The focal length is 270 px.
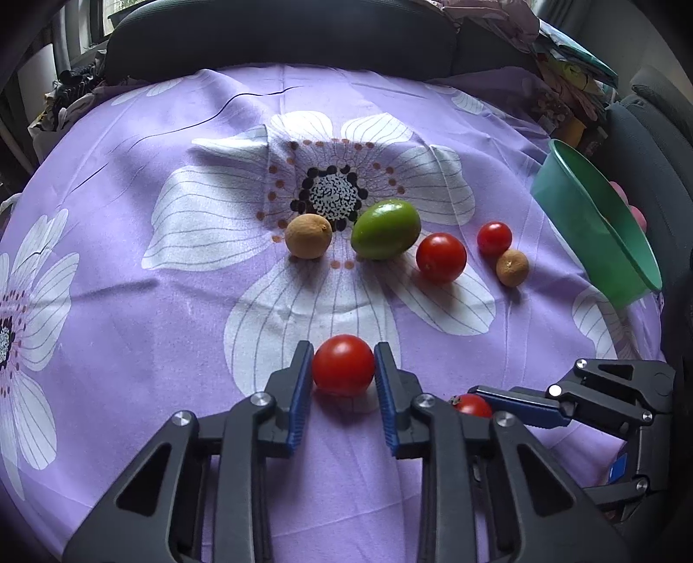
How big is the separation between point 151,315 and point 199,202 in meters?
0.070

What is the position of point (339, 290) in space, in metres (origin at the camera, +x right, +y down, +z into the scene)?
(-0.004, 0.004, 0.146)

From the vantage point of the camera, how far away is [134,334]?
87 millimetres

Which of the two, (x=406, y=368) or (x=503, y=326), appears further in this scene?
(x=503, y=326)

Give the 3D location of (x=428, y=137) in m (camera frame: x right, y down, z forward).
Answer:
(0.072, -0.130, 0.203)

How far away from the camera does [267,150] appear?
0.156 m

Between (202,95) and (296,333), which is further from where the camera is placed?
(202,95)

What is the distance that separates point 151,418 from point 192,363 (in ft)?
0.100

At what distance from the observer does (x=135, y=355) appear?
0.273 ft

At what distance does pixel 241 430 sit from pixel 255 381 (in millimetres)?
37

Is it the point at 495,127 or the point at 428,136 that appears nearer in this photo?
the point at 428,136

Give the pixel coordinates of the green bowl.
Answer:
(607, 225)

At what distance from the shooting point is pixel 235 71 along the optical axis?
297 millimetres

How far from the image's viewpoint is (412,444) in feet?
0.213

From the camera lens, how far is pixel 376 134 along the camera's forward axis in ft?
0.625

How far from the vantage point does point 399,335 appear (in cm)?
13.9

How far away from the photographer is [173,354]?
87mm

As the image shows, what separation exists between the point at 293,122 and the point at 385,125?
0.267 feet
